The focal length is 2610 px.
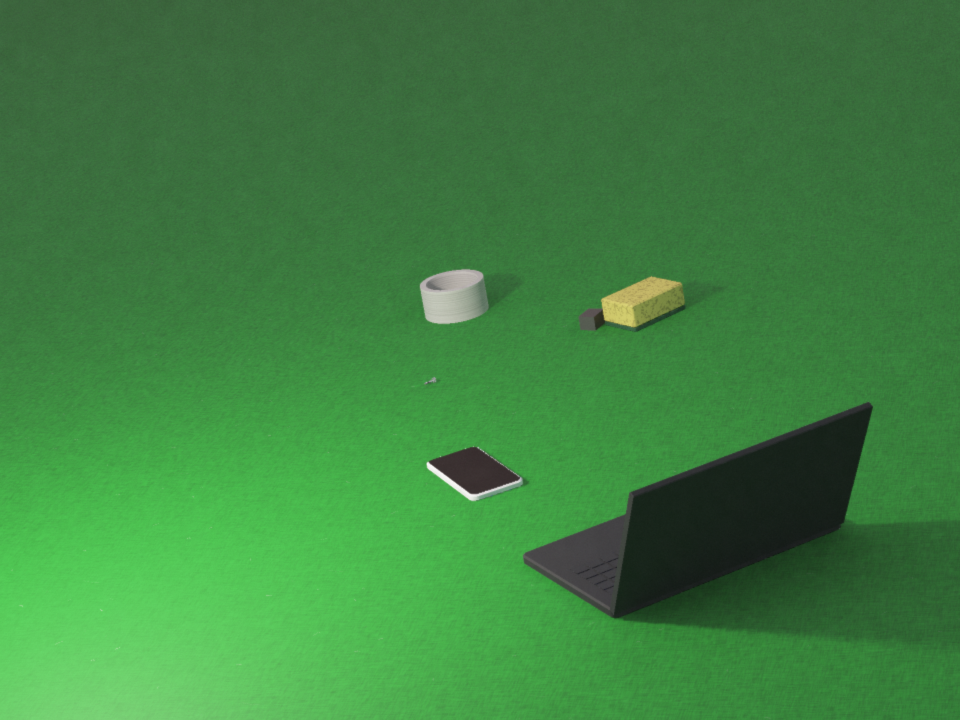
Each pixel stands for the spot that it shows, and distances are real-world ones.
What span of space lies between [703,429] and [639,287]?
1.506 ft

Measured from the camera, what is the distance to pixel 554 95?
4846mm

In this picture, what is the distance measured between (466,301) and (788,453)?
42.52 inches

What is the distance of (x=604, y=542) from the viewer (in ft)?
9.609

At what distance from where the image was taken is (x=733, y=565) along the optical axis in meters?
2.824

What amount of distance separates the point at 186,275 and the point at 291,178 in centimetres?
49.3

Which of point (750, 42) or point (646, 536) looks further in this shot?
point (750, 42)

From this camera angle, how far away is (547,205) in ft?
13.798

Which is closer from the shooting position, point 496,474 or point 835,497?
point 835,497

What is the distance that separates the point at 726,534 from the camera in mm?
2774

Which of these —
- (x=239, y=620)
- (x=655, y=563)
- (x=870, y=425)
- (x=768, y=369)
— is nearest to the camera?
(x=655, y=563)

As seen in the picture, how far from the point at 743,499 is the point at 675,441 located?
45.8cm

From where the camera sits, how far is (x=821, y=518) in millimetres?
2853

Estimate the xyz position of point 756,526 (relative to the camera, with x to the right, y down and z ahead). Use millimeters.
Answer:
(296, 178, 2795)

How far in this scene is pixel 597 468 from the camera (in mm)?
3161

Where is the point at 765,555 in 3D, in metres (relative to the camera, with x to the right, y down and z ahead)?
(0.311, 0.213, 2.844)

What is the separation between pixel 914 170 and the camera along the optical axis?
4057 mm
